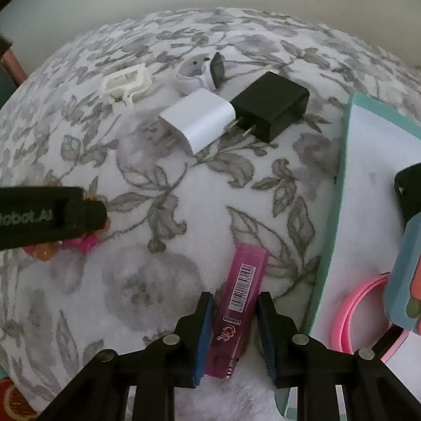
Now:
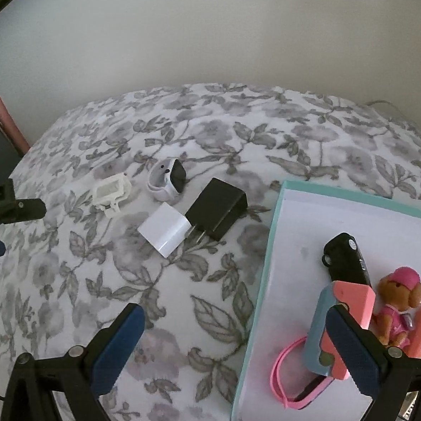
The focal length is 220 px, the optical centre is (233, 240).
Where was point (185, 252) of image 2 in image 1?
[221, 151]
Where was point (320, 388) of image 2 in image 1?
[394, 348]
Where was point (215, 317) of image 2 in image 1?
[261, 240]
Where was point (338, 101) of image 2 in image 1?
[386, 54]
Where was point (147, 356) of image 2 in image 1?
[152, 295]
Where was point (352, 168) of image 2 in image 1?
[408, 112]
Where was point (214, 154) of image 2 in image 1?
[258, 60]
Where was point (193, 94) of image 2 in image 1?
[229, 14]
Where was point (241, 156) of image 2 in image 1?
[291, 67]
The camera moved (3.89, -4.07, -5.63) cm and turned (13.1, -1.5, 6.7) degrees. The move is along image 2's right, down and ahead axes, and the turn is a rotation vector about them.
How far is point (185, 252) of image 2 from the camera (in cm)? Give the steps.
In image 1: (221, 151)
Lens distortion: too large to triangulate
Depth ≈ 22.0 cm
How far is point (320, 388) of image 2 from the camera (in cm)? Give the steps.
In image 1: (394, 348)
Lens distortion: too large to triangulate
Depth ≈ 12.9 cm
